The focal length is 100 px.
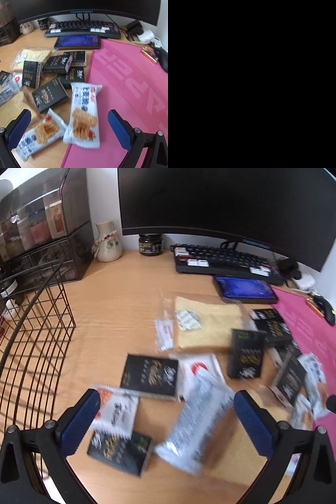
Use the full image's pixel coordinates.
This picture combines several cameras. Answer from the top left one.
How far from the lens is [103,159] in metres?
0.123

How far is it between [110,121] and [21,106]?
16.9cm

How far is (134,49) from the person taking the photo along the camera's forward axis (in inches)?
11.00

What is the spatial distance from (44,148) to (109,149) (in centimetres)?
11.8

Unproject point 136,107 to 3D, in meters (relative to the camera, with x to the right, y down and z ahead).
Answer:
(0.113, 0.048, 0.174)

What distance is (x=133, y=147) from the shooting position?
0.169ft

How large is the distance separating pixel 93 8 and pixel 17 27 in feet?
1.490

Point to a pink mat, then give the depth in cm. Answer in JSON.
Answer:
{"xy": [138, 102], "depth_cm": 17.9}

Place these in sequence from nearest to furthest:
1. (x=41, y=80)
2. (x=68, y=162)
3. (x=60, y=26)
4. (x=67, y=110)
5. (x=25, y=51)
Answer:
(x=68, y=162)
(x=67, y=110)
(x=41, y=80)
(x=25, y=51)
(x=60, y=26)

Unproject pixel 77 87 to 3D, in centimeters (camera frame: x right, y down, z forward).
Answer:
(-1.1, 0.5, 17.4)

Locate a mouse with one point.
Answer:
(164,59)

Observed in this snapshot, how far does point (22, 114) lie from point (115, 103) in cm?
16.3

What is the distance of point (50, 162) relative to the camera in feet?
0.394

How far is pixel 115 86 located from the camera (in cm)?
20.4

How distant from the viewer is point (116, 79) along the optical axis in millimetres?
214

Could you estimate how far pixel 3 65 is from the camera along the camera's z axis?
0.275 metres

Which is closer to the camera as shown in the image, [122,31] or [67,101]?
[67,101]

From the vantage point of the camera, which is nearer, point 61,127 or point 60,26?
point 61,127

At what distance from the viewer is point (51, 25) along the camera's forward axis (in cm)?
36.4
